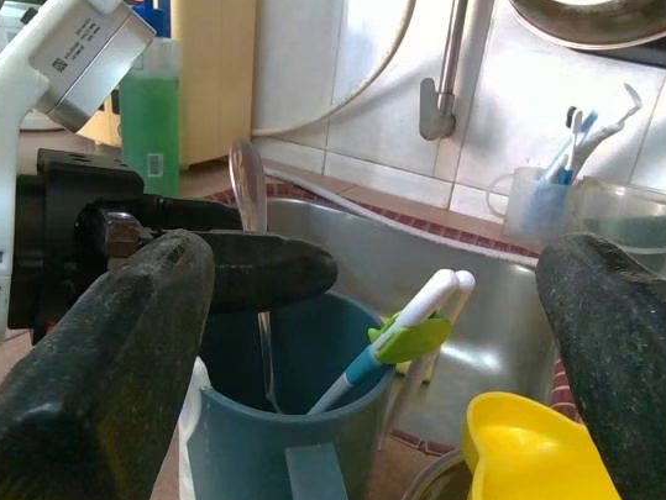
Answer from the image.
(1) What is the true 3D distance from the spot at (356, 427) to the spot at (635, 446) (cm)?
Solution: In the real scene, the spot at (356, 427) and the spot at (635, 446) are separated by 10.4 cm, point to point.
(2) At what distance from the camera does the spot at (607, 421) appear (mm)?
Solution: The z-distance from the camera to the spot at (607, 421) is 74 mm.
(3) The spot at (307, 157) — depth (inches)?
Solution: Along the camera's viewing axis, the spot at (307, 157) is 28.7 in out.
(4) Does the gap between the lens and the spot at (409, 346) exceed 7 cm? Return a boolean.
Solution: True
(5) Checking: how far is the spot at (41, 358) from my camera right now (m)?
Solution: The spot at (41, 358) sits 0.060 m from the camera.
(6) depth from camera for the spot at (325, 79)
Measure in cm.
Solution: Along the camera's viewing axis, the spot at (325, 79) is 67.8 cm out.
